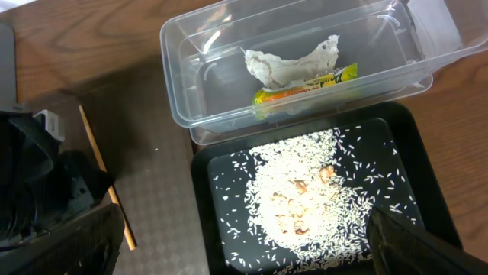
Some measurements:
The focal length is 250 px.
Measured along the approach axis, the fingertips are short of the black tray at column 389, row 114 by 22.3 centimeters.
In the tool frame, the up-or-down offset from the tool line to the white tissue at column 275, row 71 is 1.3 centimeters up.
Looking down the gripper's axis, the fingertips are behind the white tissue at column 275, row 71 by 26.5 centimeters.
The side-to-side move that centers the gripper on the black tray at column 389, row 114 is 18.5 centimeters to the right.
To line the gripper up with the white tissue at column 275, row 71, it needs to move 4.3 centimeters to the right.
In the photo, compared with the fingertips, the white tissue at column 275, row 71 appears higher.
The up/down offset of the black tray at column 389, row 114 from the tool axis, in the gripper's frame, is 3.2 centimeters down.
